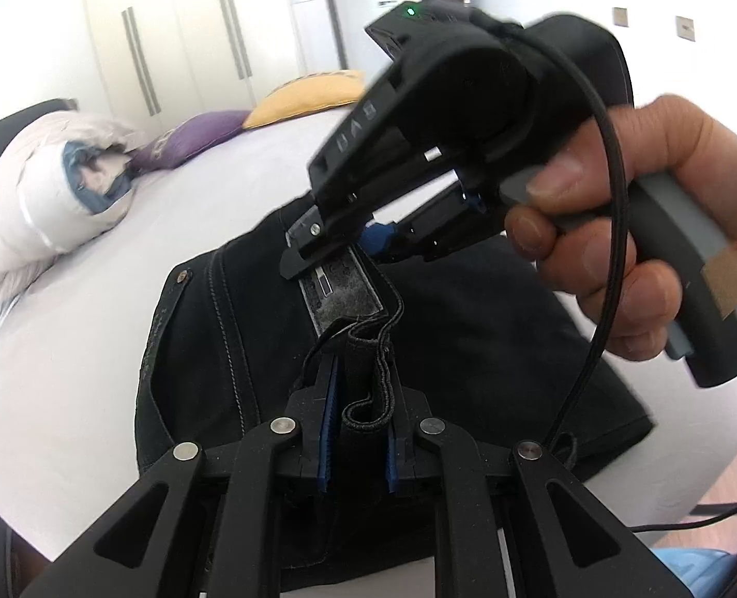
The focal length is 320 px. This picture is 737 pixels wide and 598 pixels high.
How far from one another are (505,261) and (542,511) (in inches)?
7.47

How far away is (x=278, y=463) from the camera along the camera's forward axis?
6.8 cm

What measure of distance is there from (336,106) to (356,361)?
37.23 inches

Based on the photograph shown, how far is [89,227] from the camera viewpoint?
20.92 inches

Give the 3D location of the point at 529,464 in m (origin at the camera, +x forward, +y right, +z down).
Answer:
(0.063, 0.039, 0.040)

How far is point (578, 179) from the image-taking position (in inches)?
2.96

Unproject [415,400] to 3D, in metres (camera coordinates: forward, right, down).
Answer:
(0.095, 0.015, 0.031)

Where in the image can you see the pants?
[469,342]

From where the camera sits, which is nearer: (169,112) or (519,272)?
(519,272)

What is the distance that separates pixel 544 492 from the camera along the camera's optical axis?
53 millimetres

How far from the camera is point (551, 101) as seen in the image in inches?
2.86

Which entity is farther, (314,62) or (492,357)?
(314,62)

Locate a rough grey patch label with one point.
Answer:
[343,293]

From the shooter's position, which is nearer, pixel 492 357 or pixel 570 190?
pixel 570 190

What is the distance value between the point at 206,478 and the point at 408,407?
5.9 centimetres

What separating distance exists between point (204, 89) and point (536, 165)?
2625 millimetres

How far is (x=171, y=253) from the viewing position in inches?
15.37

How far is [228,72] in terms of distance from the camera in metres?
1.780

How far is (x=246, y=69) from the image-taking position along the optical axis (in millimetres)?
1808

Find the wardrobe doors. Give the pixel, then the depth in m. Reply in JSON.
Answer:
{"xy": [195, 42], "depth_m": 1.528}

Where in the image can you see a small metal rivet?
(182, 275)
